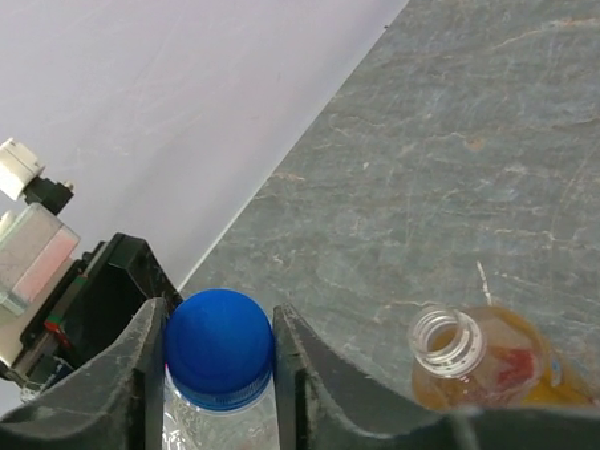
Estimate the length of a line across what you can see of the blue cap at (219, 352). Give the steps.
Physical size ≈ 3.1 cm
Endpoints: (219, 290), (219, 409)
Size in the image = 409 − 290 = 119 px
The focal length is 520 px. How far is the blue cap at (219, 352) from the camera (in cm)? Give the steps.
Depth = focal length × physical size / size in the image = 520 × 3.1 / 119 = 13.5 cm
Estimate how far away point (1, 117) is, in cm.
62.8
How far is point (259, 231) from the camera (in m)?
0.68
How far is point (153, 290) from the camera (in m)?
0.28
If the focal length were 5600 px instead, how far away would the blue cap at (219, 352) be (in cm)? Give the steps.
Depth = focal length × physical size / size in the image = 5600 × 3.1 / 119 = 145.9 cm
